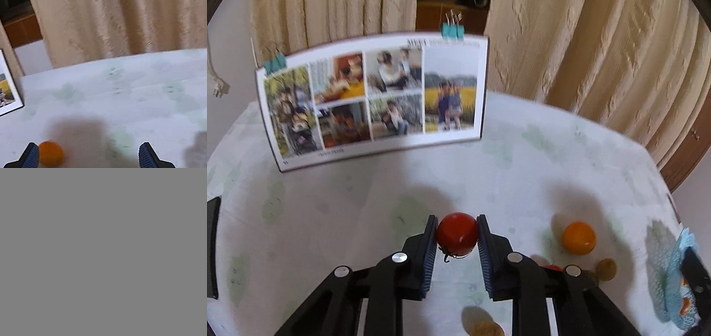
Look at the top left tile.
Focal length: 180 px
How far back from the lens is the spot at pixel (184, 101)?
approximately 0.285 m
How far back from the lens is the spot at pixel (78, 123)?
approximately 0.297 m
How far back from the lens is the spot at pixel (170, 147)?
approximately 0.216 m
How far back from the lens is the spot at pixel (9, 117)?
approximately 0.359 m
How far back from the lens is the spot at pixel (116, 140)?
approximately 0.250 m
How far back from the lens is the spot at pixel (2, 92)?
approximately 0.363 m
